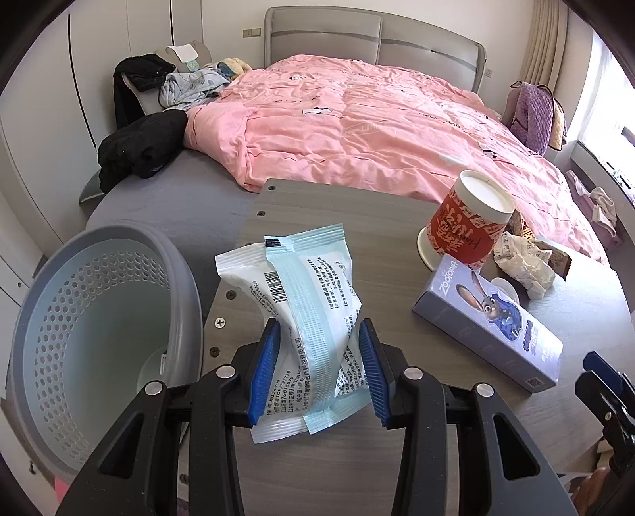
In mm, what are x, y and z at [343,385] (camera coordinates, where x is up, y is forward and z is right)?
(-55, 109, 12)

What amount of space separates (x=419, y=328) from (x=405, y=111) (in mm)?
853

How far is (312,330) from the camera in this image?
102 mm

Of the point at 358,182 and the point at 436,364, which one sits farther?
the point at 358,182

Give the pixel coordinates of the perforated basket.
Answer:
[99, 326]

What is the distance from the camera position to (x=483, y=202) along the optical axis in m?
0.14

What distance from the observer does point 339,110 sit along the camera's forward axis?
652 mm

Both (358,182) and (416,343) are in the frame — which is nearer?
(416,343)

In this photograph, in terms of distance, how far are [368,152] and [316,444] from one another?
1.842 feet

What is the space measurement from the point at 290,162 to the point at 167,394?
18.50 inches

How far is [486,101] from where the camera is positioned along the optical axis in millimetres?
1387

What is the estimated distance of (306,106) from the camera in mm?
657

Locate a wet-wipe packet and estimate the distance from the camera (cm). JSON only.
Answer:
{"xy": [306, 302], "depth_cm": 10.8}

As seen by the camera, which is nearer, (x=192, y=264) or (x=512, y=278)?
(x=512, y=278)

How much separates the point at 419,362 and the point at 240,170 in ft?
1.52

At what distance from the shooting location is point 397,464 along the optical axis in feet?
0.37

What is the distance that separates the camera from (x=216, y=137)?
44.5cm

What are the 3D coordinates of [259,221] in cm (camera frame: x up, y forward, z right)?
(4.7, 22.2, -5.6)

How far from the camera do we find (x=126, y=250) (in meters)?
0.20
